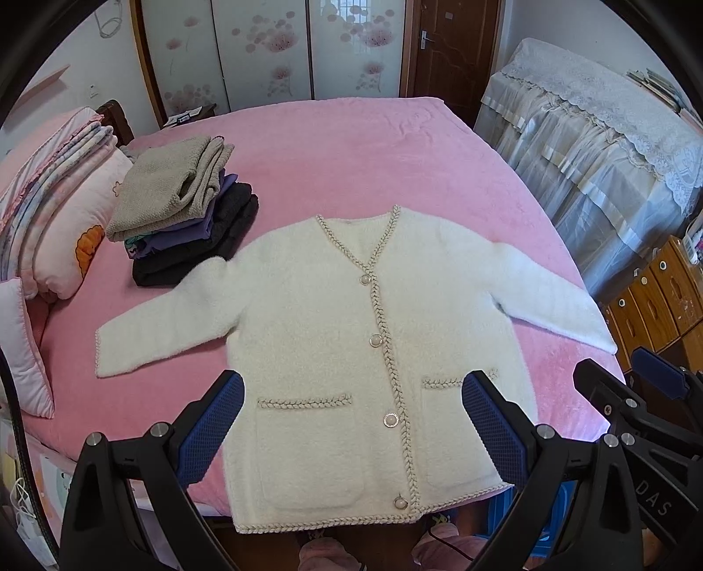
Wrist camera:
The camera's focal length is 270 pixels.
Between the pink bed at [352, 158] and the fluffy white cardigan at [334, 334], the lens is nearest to the fluffy white cardigan.
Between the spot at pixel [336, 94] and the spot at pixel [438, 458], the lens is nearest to the spot at pixel [438, 458].
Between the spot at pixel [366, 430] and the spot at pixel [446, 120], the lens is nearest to the spot at pixel [366, 430].
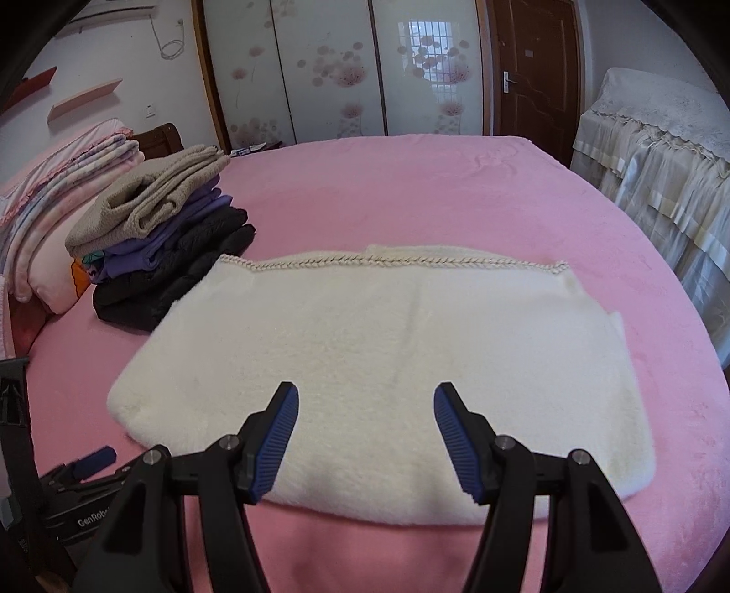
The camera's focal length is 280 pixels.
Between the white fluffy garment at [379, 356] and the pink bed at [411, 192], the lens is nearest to the white fluffy garment.
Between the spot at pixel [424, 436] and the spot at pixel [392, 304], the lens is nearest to the spot at pixel [424, 436].
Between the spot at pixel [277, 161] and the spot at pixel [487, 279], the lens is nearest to the spot at pixel [487, 279].
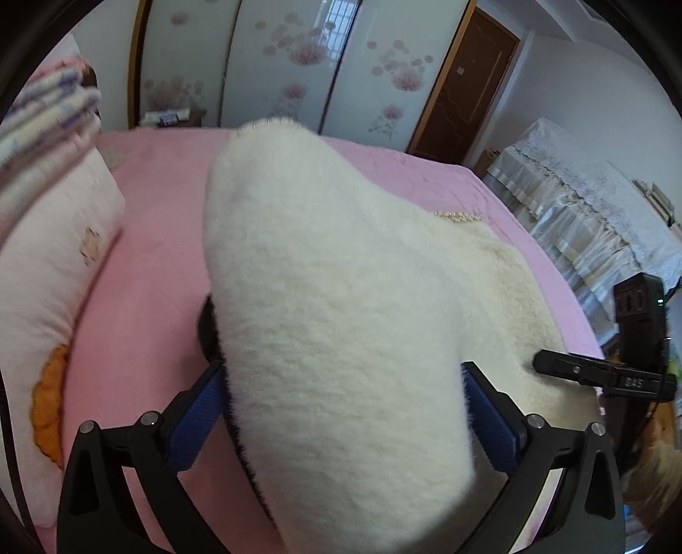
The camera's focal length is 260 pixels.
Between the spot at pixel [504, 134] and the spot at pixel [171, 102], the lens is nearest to the spot at pixel [171, 102].
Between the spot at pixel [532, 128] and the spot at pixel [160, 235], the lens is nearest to the spot at pixel [160, 235].
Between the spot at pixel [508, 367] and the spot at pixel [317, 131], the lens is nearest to the spot at pixel [508, 367].
